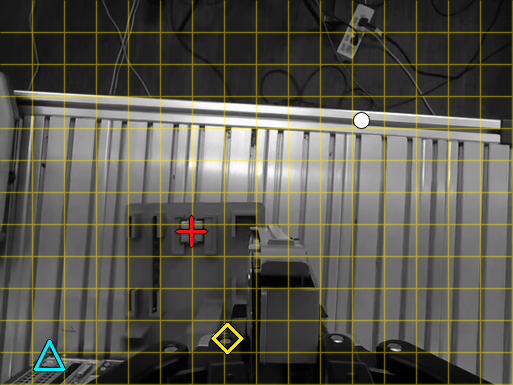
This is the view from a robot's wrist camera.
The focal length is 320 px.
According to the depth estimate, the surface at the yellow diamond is 0.114 meters from the camera.
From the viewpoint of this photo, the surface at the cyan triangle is 0.462 meters away.
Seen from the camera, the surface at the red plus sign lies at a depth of 0.462 meters.
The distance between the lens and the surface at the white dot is 0.487 meters.
